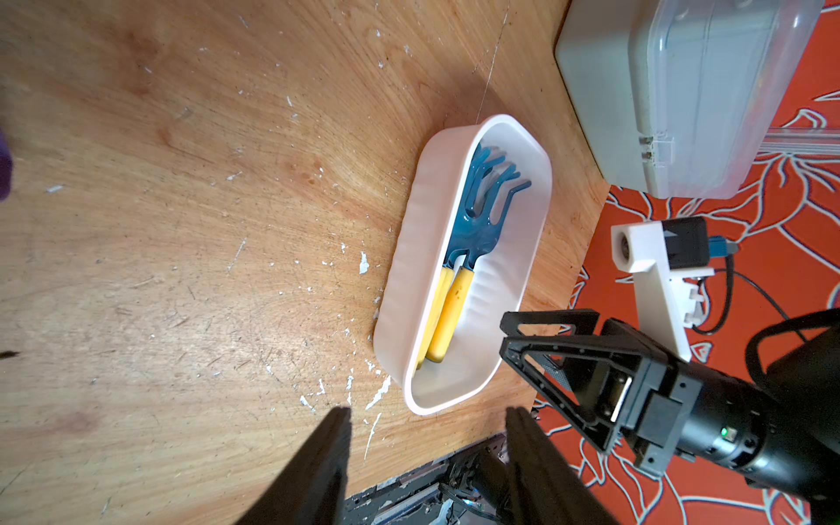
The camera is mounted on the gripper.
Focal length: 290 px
sideways alignment to the shallow white plastic tub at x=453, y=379 = 3.1 centimetres right
the shallow white plastic tub along-axis offset from the fingertips = 15.8 centimetres
